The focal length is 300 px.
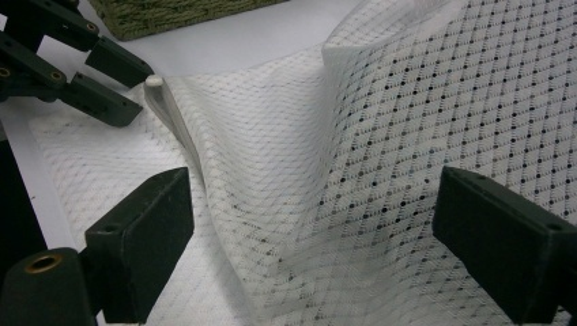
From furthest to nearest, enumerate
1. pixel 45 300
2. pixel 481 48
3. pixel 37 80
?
pixel 37 80
pixel 481 48
pixel 45 300

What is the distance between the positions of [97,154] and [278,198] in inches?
4.63

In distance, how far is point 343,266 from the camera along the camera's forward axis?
143 mm

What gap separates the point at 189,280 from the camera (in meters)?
0.153

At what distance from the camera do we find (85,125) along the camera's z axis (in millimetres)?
196

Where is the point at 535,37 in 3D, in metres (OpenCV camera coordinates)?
(0.114, -0.058, 0.135)

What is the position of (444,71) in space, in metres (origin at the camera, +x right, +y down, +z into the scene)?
(0.072, -0.042, 0.136)

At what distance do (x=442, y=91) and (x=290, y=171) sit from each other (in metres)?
0.100

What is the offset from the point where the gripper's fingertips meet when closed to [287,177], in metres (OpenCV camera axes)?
(-0.009, 0.003, 0.081)

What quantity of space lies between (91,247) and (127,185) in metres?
0.129

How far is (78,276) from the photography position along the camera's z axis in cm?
5.2

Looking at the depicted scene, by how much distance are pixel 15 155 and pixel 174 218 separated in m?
0.166

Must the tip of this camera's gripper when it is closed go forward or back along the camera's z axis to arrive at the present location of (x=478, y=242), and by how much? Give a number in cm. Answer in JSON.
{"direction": "back", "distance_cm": 3.5}

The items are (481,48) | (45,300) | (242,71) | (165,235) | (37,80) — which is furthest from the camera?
(242,71)

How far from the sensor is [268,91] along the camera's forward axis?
24.3 cm

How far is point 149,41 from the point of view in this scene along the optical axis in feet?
0.853

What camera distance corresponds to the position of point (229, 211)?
0.162m

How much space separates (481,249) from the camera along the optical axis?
7.7 cm

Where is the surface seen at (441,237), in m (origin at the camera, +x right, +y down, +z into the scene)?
(0.048, 0.023, 0.092)

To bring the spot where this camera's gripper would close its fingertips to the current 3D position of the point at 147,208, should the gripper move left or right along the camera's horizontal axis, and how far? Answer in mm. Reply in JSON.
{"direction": "left", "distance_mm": 42}

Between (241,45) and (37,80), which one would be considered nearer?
(37,80)

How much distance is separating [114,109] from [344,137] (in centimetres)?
14.5

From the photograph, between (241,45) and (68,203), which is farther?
(241,45)

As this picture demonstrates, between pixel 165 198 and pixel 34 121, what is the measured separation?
181 mm

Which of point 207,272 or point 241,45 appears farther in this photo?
point 241,45

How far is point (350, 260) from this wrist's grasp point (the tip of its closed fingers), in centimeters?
5.4

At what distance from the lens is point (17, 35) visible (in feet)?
0.569
